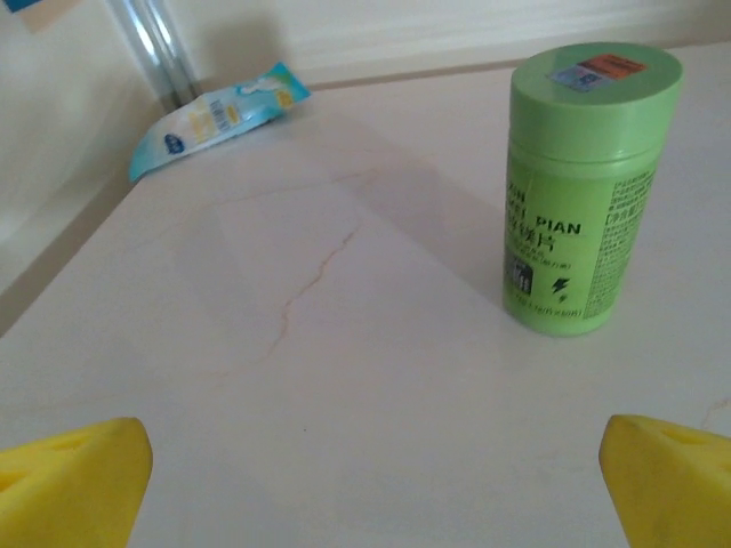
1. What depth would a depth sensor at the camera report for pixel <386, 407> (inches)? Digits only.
7.4
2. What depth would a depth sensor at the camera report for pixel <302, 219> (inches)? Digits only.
11.6
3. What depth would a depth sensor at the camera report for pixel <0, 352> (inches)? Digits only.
10.1
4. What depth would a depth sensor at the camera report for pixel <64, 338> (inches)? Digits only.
10.1
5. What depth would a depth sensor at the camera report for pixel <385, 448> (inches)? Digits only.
7.0
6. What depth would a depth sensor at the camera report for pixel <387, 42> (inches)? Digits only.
17.3
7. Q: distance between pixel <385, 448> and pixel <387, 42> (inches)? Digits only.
15.6
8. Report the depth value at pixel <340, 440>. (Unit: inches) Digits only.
7.2
